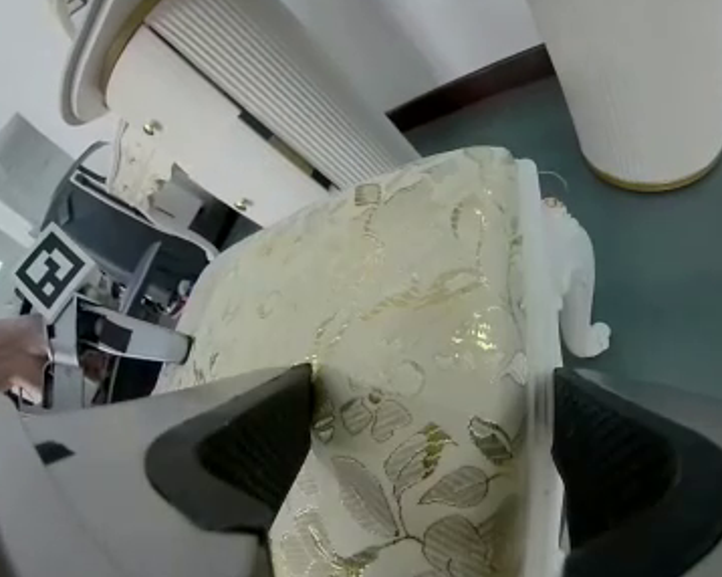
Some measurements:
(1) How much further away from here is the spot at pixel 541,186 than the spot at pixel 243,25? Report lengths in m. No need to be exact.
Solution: 0.14
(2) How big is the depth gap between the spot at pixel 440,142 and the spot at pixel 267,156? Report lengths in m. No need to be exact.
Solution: 0.31
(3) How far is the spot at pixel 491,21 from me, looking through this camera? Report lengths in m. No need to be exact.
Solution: 0.54
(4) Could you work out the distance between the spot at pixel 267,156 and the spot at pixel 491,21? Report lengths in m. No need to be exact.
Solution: 0.66
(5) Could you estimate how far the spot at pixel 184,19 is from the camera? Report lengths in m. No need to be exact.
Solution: 0.34
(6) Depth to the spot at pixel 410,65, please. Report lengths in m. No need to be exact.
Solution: 0.75
